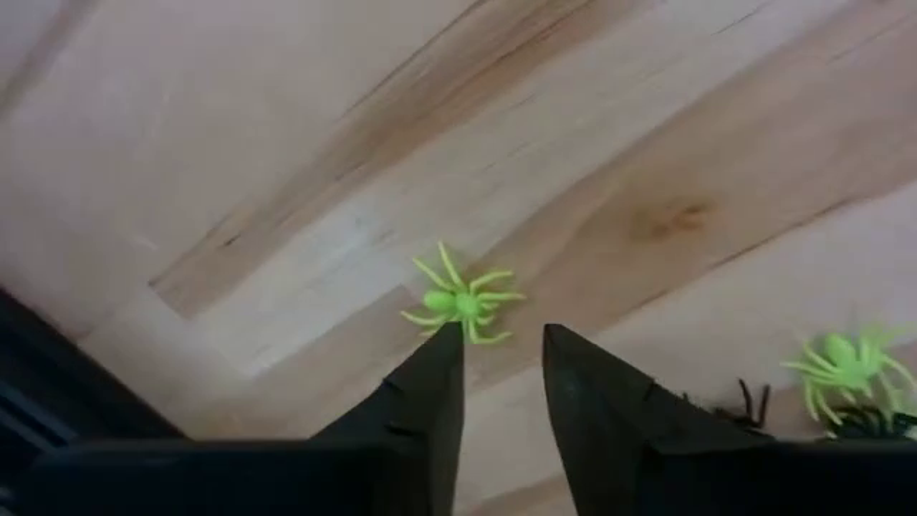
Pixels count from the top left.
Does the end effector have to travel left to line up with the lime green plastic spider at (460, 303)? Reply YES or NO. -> YES
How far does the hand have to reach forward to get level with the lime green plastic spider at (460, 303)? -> Approximately 0.021 meters.
